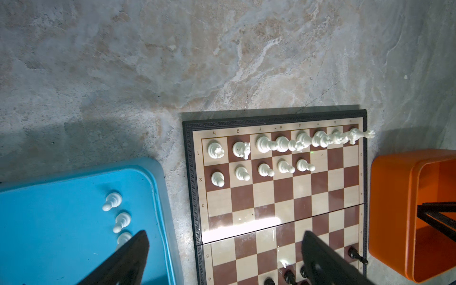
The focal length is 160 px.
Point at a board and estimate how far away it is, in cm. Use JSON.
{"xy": [252, 218], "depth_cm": 21.8}
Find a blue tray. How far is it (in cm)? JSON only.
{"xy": [59, 239], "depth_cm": 17.7}
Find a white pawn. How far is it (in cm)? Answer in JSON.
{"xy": [114, 197], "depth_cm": 18.2}
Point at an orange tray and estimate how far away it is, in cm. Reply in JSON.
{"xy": [412, 178], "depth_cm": 23.6}
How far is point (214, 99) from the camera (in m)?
0.21
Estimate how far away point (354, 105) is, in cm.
26.8
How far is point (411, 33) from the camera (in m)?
0.29
